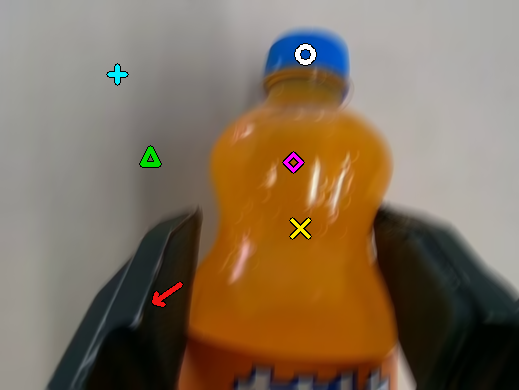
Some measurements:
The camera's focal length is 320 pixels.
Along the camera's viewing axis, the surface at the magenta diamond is 8.0 centimetres out.
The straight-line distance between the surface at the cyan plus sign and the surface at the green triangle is 4.2 centimetres.
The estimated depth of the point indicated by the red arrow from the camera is 6.1 centimetres.
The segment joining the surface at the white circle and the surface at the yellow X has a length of 5.1 centimetres.
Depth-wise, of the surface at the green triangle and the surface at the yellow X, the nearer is the surface at the yellow X.
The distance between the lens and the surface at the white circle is 9.3 centimetres.
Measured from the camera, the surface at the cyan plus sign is 13.9 centimetres away.
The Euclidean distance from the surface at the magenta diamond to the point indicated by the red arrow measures 4.5 centimetres.
